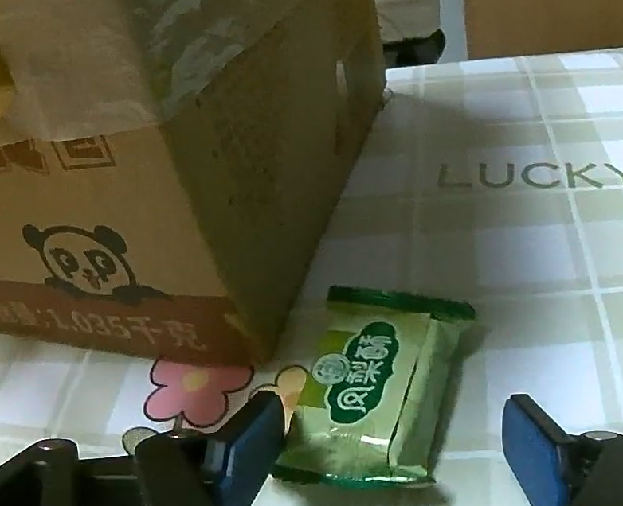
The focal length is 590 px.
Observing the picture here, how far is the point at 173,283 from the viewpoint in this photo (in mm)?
179

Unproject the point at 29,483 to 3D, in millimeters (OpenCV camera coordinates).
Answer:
(-45, 35, 81)

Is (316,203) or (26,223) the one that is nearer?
(26,223)

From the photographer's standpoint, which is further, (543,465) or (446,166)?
(446,166)

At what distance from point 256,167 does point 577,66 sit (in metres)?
0.242

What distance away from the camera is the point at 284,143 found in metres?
0.207

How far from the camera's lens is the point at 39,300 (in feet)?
0.707

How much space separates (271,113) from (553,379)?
125 millimetres

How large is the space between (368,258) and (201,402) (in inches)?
3.37

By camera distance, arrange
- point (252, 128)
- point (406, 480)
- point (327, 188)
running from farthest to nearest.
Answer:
1. point (327, 188)
2. point (252, 128)
3. point (406, 480)

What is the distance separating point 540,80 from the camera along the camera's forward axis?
31.7 cm

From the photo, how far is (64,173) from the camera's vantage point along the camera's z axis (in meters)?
0.160

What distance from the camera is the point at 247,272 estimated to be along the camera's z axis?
186 mm

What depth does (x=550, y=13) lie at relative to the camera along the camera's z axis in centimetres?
46.9

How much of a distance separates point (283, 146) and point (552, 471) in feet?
0.476

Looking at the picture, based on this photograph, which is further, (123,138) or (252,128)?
(252,128)

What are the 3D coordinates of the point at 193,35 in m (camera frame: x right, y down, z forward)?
(-0.032, -0.056, 0.145)

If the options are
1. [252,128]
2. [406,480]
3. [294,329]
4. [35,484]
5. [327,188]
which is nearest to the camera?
[35,484]

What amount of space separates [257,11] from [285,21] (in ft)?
0.076

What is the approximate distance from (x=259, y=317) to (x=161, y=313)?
0.033 m

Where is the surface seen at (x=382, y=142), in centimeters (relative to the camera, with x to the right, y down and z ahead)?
(3.5, -5.6, 29.7)

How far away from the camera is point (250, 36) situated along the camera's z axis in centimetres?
17.4

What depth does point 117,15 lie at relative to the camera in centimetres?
12.1
